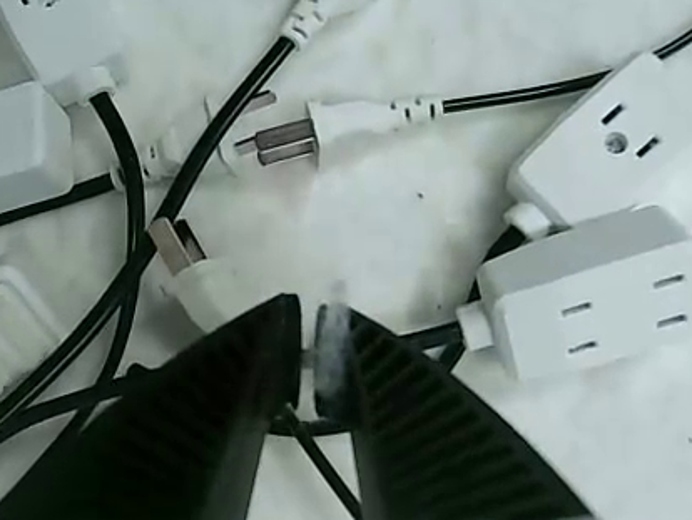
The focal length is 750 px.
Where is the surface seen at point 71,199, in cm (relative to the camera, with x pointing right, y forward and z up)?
(-8.2, 22.4, 1.8)

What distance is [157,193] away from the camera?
0.22 meters

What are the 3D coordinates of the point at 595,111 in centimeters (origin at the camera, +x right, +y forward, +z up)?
(6.6, 19.6, 3.9)

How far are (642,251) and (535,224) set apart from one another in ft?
0.09

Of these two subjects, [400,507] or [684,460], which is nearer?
[400,507]

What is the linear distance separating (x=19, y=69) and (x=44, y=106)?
0.115ft

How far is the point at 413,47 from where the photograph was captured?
22.9 centimetres

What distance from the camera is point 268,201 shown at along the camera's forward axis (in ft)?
0.72

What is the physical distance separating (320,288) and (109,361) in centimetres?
6.1

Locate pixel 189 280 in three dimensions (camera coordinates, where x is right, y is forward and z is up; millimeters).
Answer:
(-44, 212, -6)

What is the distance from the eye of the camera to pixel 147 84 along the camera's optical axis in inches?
9.25

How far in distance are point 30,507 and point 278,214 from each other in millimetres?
138

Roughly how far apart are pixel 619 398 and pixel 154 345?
12.5 cm

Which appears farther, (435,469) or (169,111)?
(169,111)

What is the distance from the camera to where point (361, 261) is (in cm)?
21.2

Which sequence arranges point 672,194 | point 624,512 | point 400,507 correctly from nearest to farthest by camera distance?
point 400,507
point 624,512
point 672,194

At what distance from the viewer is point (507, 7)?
23.0 cm

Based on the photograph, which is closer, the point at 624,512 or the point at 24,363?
the point at 624,512

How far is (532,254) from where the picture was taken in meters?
0.19

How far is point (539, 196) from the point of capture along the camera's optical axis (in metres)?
0.19

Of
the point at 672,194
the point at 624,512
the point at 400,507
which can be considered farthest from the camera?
the point at 672,194

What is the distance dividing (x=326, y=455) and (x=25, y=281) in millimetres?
100

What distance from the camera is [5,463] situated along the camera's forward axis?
206 mm
